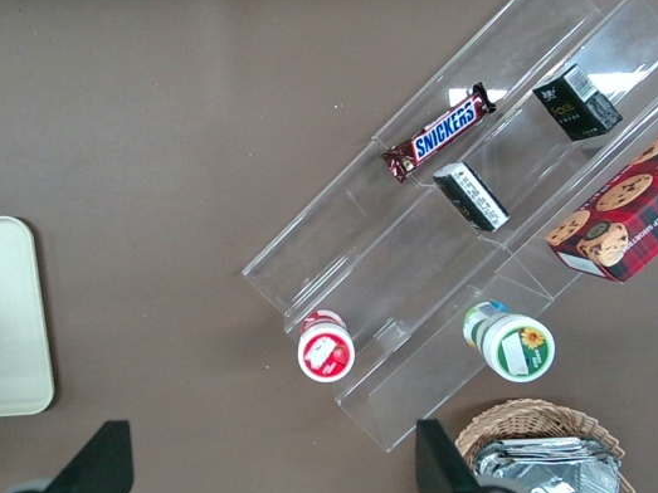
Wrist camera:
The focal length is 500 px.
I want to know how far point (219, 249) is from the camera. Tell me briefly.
The camera is 61.9 cm from point (219, 249).

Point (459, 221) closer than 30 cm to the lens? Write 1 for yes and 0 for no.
0

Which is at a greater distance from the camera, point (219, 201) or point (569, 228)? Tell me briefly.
point (219, 201)

